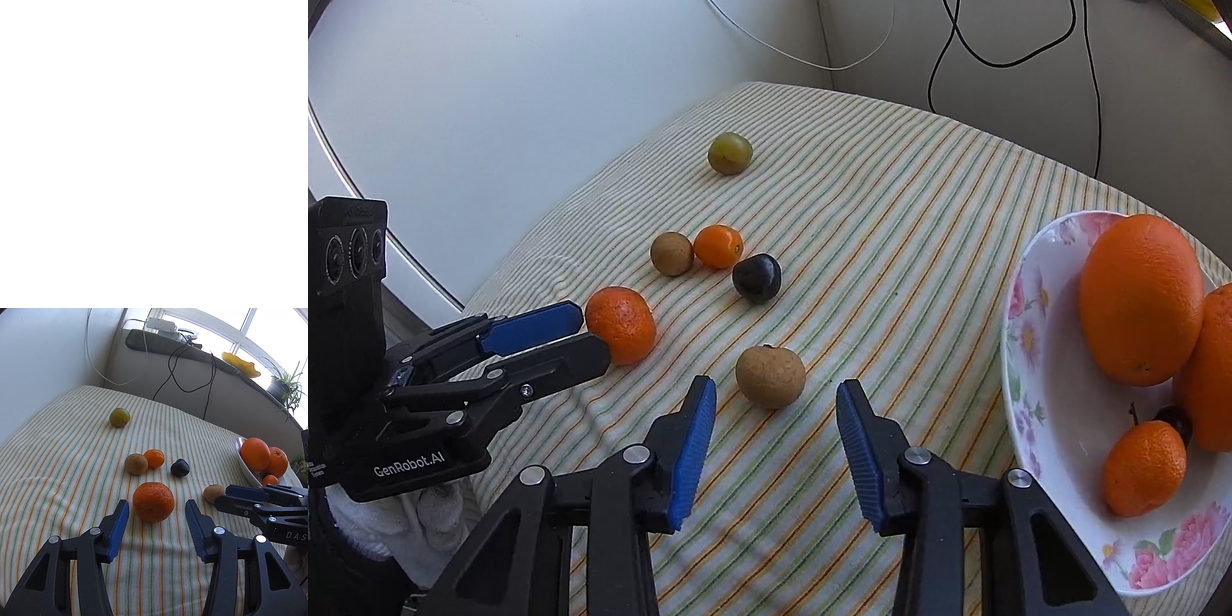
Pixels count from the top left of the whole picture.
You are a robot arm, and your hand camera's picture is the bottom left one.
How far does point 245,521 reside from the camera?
163mm

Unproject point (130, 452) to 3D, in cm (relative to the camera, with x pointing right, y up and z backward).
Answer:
(-3.2, 1.4, -19.6)

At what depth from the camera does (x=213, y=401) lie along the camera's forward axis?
1.650ft

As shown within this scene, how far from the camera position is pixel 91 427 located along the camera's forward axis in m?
0.210

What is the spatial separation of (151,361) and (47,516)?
51.7cm

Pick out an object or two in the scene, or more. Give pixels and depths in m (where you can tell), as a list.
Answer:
- plant [285, 386]
- dark plum [179, 468]: 0.183 m
- large mandarin [153, 505]: 0.118 m
- small mandarin [154, 458]: 0.182 m
- green fruit [119, 417]: 0.217 m

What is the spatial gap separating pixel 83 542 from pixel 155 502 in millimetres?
68

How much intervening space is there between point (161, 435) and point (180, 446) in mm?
39

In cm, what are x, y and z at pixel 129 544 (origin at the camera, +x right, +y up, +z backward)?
(-2.2, -7.1, -11.0)

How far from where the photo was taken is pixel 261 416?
1.649 ft

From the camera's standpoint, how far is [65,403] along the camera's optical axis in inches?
9.32

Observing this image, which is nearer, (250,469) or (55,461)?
(55,461)

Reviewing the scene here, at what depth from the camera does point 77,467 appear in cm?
15.1

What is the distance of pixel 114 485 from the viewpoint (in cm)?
15.1

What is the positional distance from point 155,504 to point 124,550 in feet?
0.162

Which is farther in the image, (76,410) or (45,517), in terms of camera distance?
(76,410)

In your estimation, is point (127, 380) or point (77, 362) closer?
point (77, 362)

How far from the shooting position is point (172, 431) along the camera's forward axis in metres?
0.268
